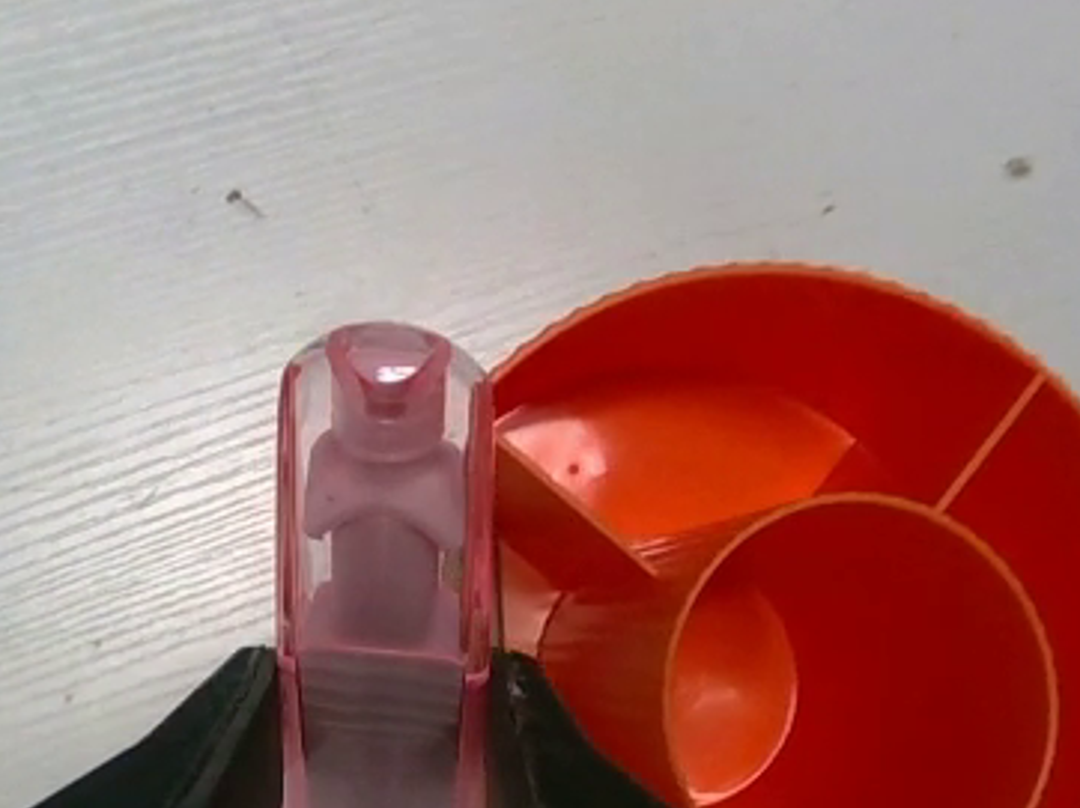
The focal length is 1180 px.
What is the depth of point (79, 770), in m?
0.275
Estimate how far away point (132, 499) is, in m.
0.281
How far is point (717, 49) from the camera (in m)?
0.305
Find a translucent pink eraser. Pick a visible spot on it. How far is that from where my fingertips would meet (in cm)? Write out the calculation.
Where the fingertips would meet: pixel (385, 677), depth: about 14.9 cm
Translucent pink eraser: pixel (386, 585), depth: about 13.8 cm
Ahead = object depth - fingertip depth = 13.8 - 14.9 = -1.1 cm
Right of the fingertips: about 0.0 cm
Down from the fingertips: about -1.2 cm
Straight-line distance = sqrt(ahead^2 + right^2 + down^2) = sqrt((-1.1)^2 + 0.0^2 + (-1.2)^2) = 1.6 cm
